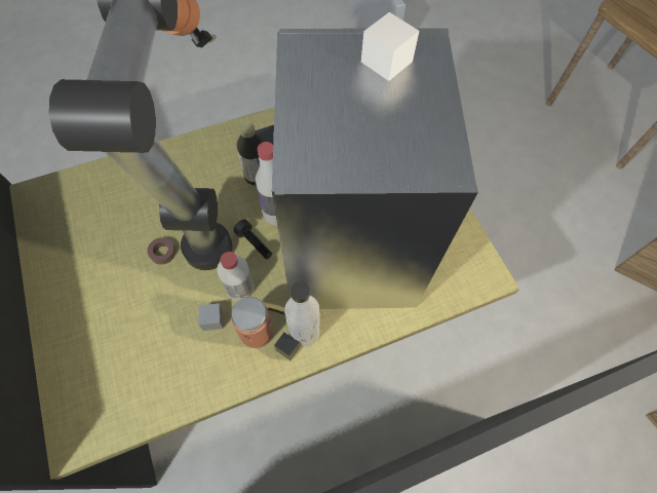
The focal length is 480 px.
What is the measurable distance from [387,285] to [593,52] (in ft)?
6.311

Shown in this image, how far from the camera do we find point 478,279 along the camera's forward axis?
3.333ft

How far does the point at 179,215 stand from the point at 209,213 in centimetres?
6.1

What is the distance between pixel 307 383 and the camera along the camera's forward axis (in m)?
1.508

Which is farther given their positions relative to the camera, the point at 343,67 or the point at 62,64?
the point at 62,64

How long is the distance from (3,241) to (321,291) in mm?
655

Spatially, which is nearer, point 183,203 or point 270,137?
point 183,203

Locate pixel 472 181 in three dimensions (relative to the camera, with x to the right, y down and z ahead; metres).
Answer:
(0.180, -0.081, 0.605)

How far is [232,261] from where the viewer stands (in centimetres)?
87.3

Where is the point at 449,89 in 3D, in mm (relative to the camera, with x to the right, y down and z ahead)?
(167, -217, 672)

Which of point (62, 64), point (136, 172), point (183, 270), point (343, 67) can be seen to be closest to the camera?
point (136, 172)

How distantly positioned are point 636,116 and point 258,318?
76.02 inches

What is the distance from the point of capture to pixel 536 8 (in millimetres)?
2285

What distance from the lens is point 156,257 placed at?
1.007 metres

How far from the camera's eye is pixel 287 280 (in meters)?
0.856

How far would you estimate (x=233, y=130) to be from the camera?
1180 mm

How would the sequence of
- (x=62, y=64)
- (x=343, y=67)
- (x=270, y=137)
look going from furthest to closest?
(x=62, y=64) > (x=270, y=137) > (x=343, y=67)

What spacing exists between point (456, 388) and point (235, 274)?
0.925 meters

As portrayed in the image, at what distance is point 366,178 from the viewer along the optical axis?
0.605 m

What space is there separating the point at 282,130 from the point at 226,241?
426mm

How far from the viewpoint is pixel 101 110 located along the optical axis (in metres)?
0.510

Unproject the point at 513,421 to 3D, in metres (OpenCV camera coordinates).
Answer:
(0.223, 0.211, 0.583)
